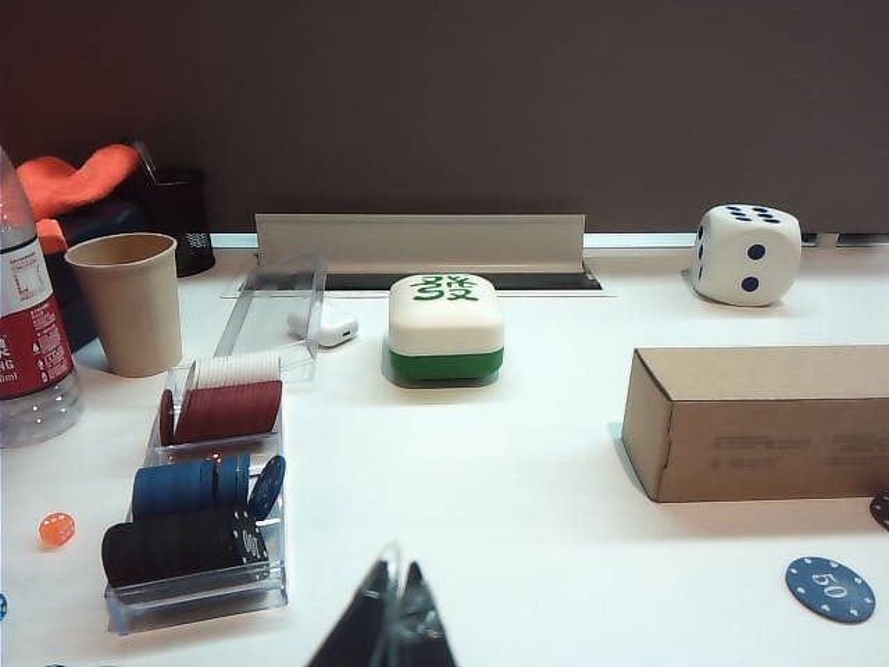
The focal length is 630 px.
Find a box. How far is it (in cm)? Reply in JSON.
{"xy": [724, 423], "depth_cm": 34.0}
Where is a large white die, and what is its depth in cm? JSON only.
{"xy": [748, 246], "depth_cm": 59.5}
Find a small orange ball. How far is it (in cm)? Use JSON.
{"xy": [57, 527], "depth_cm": 32.8}
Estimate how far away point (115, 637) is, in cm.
28.0
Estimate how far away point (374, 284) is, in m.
0.67
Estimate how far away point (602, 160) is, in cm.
72.8
